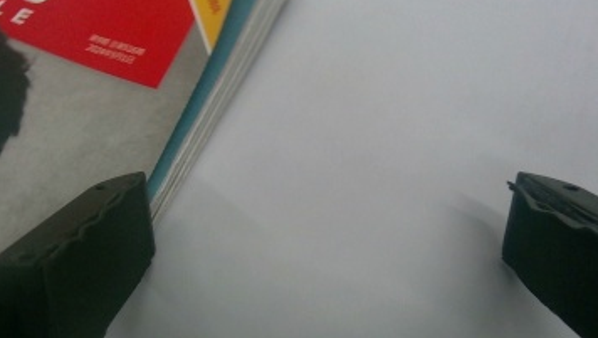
Prompt: Guess how far the spot at x=123, y=2 is from the lens. Reply in plain English.
Response: Roughly 12.5 centimetres from the viewpoint.

Prompt: Looking at this photo, what's the depth of the spot at x=128, y=217? Reply in plain English.
Response: Roughly 7.6 centimetres from the viewpoint.

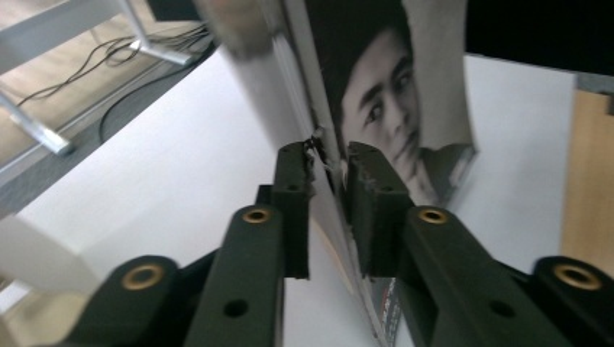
Prompt: Guess how far the spot at x=613, y=117 is from the lens. Reply in plain English.
Response: Roughly 35.8 centimetres from the viewpoint.

Prompt: Looking at this photo, what's the depth of the spot at x=181, y=232? Reply in plain English.
Response: Roughly 31.1 centimetres from the viewpoint.

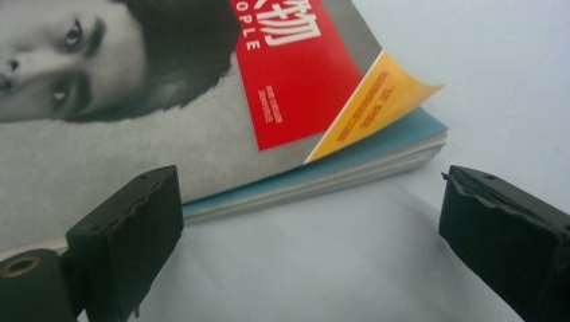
Prompt: Guess how far the spot at x=155, y=306 is from the lens. Reply in plain English.
Response: Roughly 9.4 centimetres from the viewpoint.

Prompt: Looking at this photo, what's the depth of the spot at x=487, y=27? Reply in plain English.
Response: Roughly 14.7 centimetres from the viewpoint.

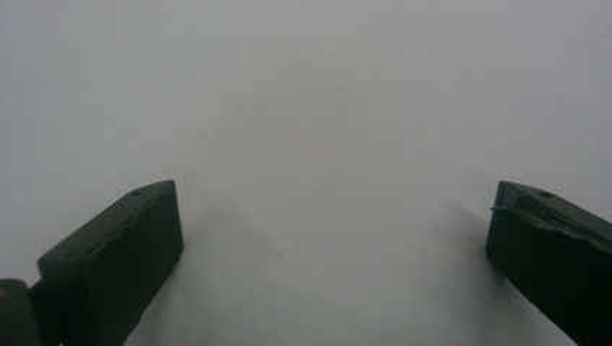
Prompt: Guess how far the spot at x=199, y=146 is from the lens. Reply in plain English.
Response: Roughly 11.3 centimetres from the viewpoint.

Prompt: Looking at this photo, what's the depth of the spot at x=589, y=130? Reply in plain English.
Response: Roughly 11.7 centimetres from the viewpoint.

